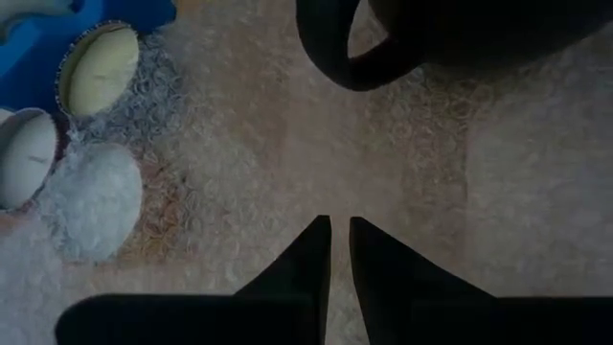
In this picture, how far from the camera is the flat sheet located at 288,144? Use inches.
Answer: Maybe 6.3 in.
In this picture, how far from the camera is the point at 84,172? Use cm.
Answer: Roughly 15.0 cm.
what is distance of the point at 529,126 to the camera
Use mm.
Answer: Around 130 mm.
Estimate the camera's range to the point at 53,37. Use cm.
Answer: The point at 53,37 sits about 16.8 cm away.
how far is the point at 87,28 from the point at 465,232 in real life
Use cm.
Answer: Best guess: 22.2 cm.
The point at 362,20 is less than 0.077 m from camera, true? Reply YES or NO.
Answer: NO
